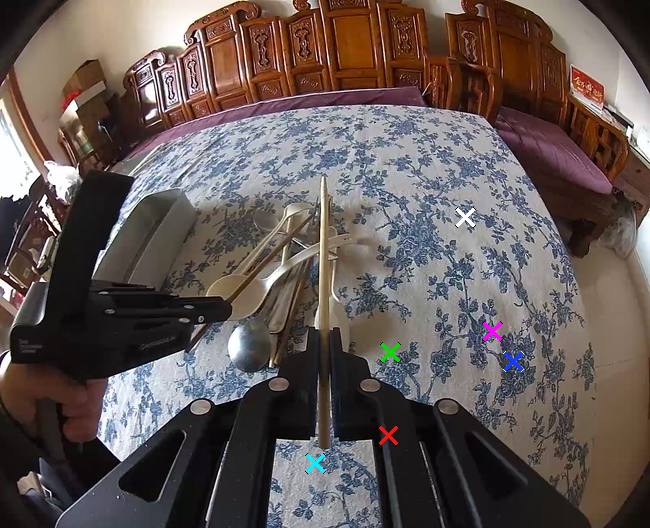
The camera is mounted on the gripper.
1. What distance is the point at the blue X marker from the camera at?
~6.8 inches.
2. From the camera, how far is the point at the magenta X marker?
~7.6 inches.
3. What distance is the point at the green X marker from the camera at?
~8.0 inches.
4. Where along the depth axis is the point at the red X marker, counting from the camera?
~2.2 inches.
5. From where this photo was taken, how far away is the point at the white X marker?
~10.8 inches.
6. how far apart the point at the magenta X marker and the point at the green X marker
~4.1 inches.
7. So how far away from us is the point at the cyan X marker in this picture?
~6.3 inches.
